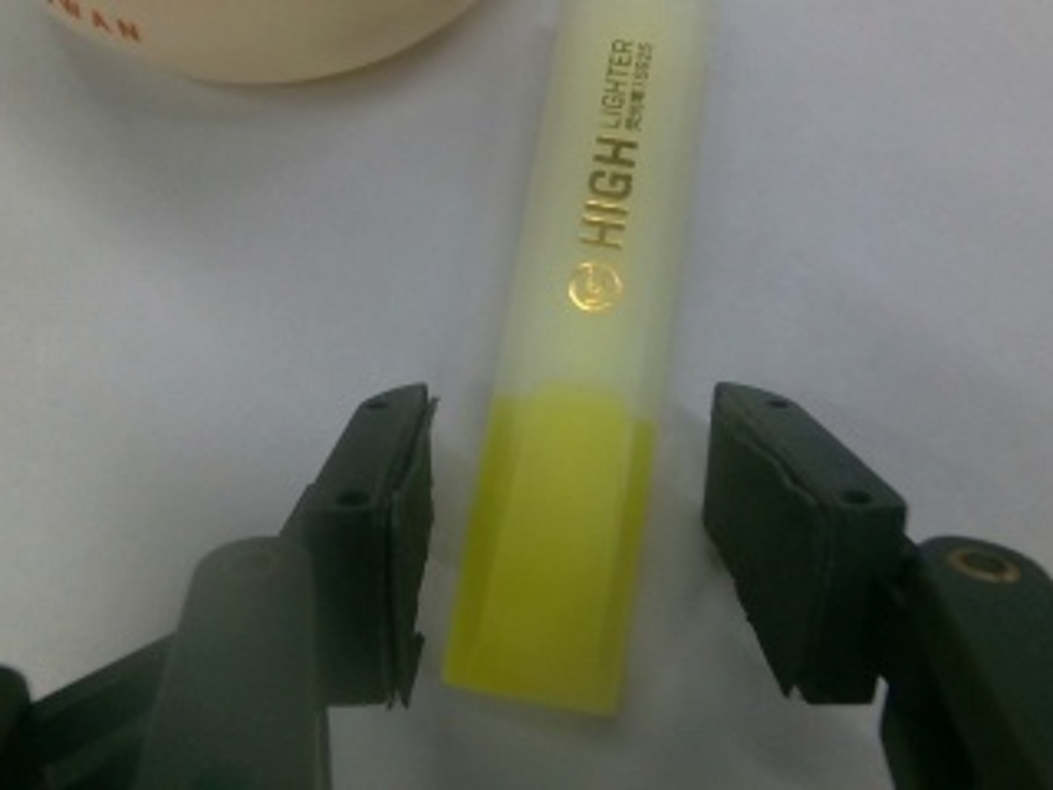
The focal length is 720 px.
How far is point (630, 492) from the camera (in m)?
0.08
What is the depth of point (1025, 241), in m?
0.12
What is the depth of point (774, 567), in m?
0.07
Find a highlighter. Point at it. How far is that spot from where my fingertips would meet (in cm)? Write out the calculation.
Where the fingertips would meet: pixel (562, 435), depth ≈ 11.2 cm
Highlighter: pixel (584, 409), depth ≈ 8.5 cm
Ahead = object depth - fingertip depth = 8.5 - 11.2 = -2.7 cm
Right of the fingertips ≈ 0.0 cm
Down from the fingertips ≈ -0.5 cm
Distance = √(ahead² + right² + down²) = √((-2.7)² + 0.0² + (-0.5)²) = 2.7 cm
